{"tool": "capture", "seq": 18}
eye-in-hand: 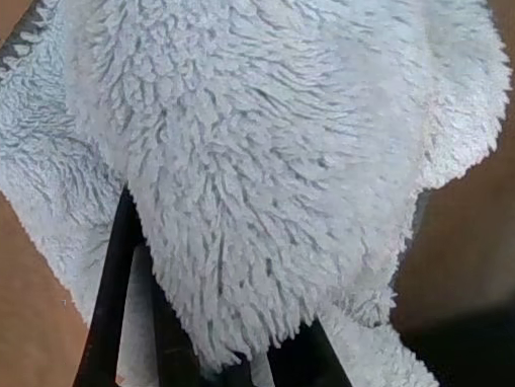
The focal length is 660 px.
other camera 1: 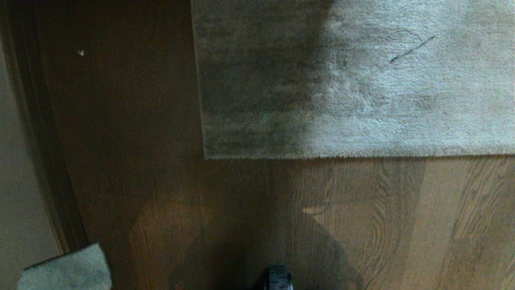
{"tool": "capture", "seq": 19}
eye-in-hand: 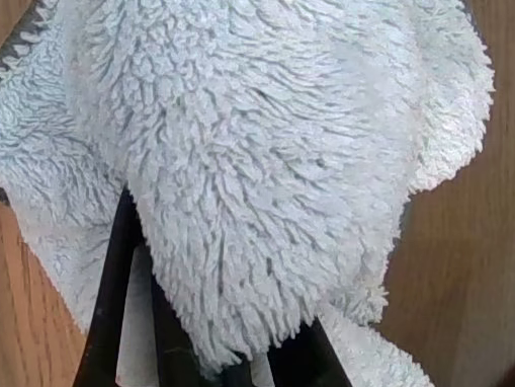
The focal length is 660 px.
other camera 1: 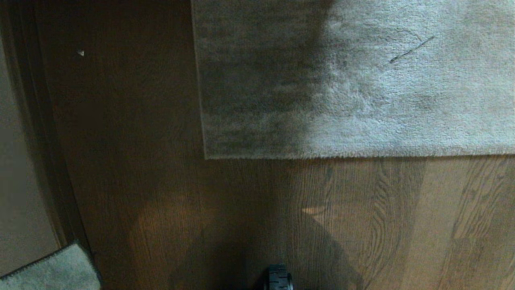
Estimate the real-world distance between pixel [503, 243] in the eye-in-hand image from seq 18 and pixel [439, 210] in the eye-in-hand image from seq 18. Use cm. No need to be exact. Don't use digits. six centimetres
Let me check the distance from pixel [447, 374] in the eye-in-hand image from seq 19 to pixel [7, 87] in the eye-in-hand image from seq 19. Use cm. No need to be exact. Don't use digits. fifty-one centimetres
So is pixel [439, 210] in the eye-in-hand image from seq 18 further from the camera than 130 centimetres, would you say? no
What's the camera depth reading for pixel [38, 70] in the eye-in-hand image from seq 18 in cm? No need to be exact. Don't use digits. fourteen centimetres
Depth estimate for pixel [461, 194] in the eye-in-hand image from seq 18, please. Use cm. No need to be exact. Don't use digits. fifty-four centimetres
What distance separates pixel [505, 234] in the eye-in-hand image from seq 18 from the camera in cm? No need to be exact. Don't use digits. fifty-six centimetres
